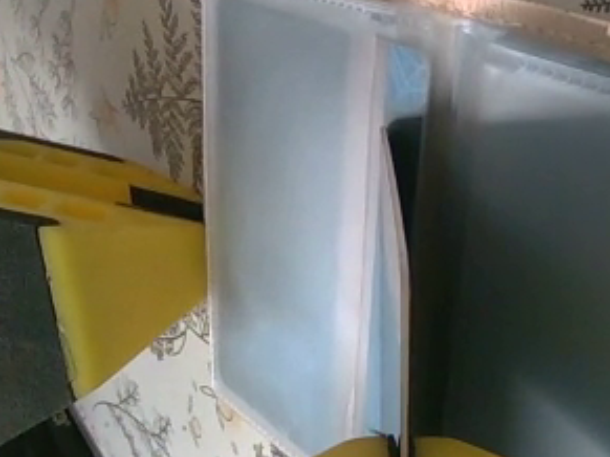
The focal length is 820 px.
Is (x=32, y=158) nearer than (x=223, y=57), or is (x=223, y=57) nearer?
(x=223, y=57)

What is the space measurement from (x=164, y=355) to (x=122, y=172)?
0.070m

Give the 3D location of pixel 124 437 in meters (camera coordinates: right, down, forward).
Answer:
(-0.064, 0.074, 0.306)

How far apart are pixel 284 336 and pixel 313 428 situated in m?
0.018

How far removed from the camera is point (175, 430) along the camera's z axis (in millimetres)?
259

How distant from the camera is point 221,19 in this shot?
15.4 cm

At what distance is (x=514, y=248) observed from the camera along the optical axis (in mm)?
106

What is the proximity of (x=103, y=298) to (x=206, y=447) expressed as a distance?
0.089m

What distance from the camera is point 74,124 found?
28.6 cm

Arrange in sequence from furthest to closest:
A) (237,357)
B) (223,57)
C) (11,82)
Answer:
(11,82), (237,357), (223,57)

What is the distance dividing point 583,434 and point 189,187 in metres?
0.133

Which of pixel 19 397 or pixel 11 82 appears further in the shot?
pixel 11 82

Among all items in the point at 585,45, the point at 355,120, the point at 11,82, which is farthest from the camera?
the point at 11,82

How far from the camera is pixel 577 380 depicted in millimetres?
102

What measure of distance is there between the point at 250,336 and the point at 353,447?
0.282 ft

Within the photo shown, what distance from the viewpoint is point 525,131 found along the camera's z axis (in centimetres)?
10.0

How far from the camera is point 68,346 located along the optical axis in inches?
6.42

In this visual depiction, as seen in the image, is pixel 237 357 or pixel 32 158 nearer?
pixel 237 357

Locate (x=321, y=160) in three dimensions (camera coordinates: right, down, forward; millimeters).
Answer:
(3, -11, 136)

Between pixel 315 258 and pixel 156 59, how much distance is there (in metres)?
0.095

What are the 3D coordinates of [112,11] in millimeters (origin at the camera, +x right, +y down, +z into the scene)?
(-54, -62, 235)

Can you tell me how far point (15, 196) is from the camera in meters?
0.173

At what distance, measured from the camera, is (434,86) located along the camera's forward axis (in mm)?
112
